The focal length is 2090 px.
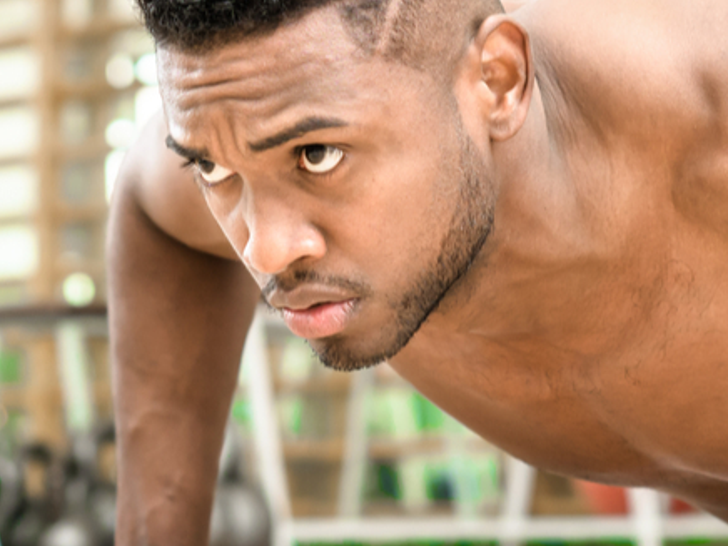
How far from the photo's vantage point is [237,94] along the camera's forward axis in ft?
3.47

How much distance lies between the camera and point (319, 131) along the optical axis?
1053 millimetres

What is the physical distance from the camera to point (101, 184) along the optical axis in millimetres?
6196

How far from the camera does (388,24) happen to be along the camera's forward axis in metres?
1.09

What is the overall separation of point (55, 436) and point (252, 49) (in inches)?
200

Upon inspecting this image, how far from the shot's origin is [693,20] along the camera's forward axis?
1227 millimetres

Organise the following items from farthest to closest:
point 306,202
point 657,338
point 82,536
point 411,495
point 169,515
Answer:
1. point 411,495
2. point 82,536
3. point 169,515
4. point 657,338
5. point 306,202

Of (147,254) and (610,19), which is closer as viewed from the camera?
(610,19)

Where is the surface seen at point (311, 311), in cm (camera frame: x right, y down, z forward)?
(-3, 2, 111)

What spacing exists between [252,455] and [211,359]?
4.26 m

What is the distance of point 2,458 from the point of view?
14.7 feet

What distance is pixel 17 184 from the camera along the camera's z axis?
249 inches

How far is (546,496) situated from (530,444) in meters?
4.47

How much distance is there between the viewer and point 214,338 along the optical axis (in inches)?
61.5

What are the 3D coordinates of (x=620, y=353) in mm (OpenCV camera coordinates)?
(158, 49, 1282)

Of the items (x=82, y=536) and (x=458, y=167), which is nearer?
(x=458, y=167)

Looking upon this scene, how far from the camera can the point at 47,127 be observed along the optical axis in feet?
20.5

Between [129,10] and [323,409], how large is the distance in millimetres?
1266

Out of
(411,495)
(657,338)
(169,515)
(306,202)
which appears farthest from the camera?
(411,495)

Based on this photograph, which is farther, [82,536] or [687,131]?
[82,536]

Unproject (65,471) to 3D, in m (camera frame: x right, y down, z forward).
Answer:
(-0.59, 0.40, 4.24)

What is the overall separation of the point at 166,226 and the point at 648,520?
3.45 meters

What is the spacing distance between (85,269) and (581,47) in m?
5.00
